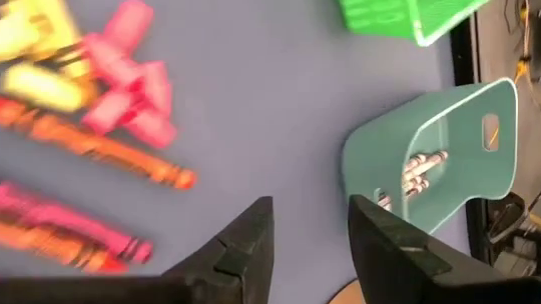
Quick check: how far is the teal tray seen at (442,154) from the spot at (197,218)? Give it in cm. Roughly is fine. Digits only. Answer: 23
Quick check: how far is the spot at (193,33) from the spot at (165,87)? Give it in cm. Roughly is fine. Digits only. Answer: 3
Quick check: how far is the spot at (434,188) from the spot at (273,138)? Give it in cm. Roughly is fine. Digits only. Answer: 18
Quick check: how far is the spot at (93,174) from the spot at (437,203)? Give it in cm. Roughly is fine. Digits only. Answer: 26
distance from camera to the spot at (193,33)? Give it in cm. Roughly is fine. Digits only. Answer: 16
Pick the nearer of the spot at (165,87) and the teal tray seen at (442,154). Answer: spot at (165,87)
